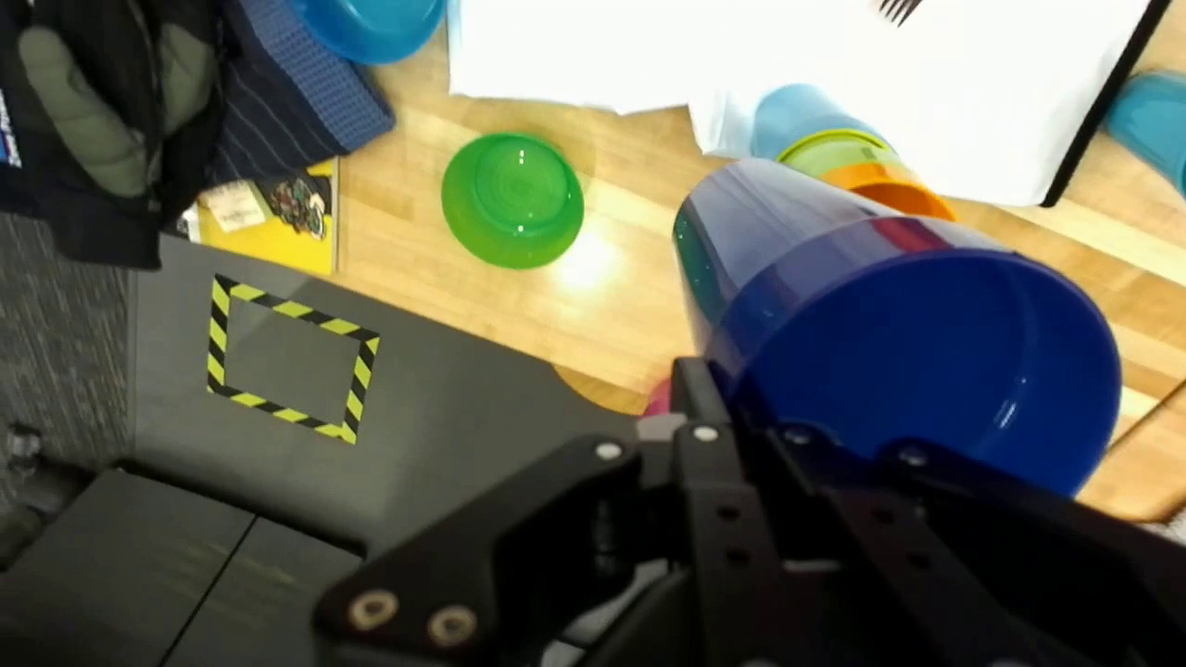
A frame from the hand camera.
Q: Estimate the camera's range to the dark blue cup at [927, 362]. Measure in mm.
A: Approximately 195 millimetres.
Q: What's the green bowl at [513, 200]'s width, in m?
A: It's about 0.12 metres across.
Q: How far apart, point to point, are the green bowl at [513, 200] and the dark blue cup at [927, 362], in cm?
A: Approximately 46 centimetres.
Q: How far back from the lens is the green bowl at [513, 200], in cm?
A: 60 centimetres or so.
